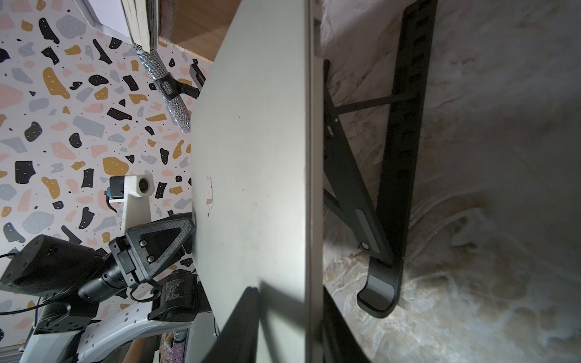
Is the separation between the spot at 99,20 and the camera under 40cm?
Yes

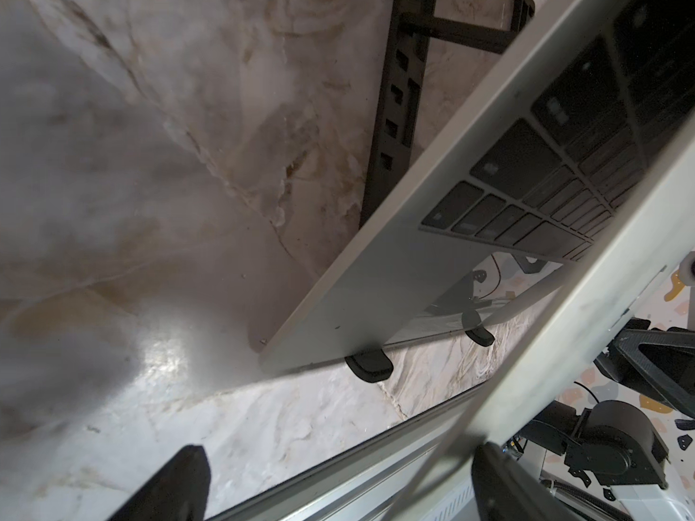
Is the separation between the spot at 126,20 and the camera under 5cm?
No

